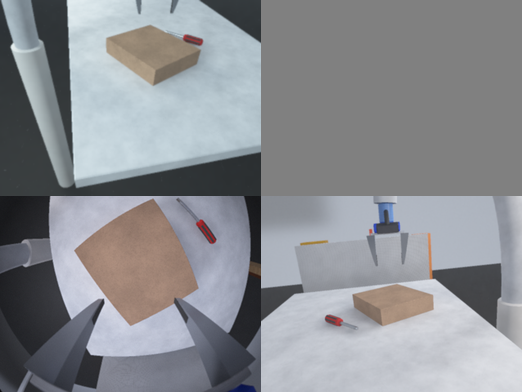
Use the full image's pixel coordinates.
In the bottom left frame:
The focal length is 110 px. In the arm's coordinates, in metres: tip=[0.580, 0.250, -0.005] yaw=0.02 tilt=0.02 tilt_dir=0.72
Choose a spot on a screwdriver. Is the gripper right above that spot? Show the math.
Screwdriver: pixel (200, 224)
Spot straight below the gripper: (137, 277)
Gap right in the image ≈ 0.150 m
Gap up in the image ≈ 0.121 m
Image right, in the arm's axes = (cos(yaw), sin(yaw)) = (cos(0.02), sin(0.02)) = (1.000, 0.020)
Image up, in the arm's axes = (-sin(yaw), cos(yaw)) = (-0.020, 1.000)
Move = gap right × image right + gap up × image up = 0.150 × (1.000, 0.020) + 0.121 × (-0.020, 1.000) = (0.148, 0.124) m
New position = tip + move = (0.580, 0.250) + (0.148, 0.124) = (0.728, 0.374) m
Distance to move = √(0.148² + 0.124²) = 0.193 m
Lined up (within 0.02 m)? 0.193 ≥ 0.02, so no
